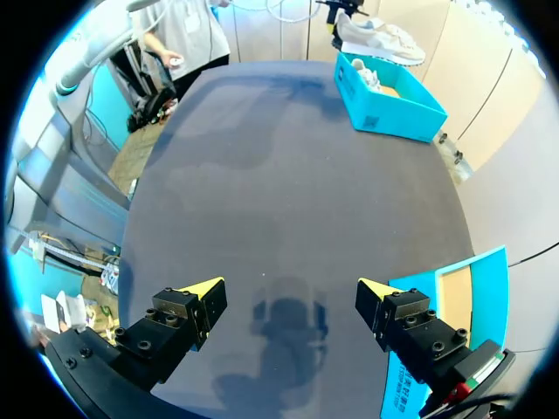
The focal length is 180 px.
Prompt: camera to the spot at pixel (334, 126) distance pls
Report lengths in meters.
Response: 0.473 m.

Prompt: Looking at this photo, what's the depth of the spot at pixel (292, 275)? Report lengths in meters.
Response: 0.323 m.

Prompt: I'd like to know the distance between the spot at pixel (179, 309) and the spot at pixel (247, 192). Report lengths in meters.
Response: 0.342 m.

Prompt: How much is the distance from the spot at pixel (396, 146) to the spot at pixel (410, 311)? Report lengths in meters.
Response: 0.525 m.

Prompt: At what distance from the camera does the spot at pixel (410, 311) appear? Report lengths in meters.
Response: 0.067 m.

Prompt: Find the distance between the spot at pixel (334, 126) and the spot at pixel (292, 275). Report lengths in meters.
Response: 0.411 m.

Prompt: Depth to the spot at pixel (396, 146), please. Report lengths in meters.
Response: 0.455 m.

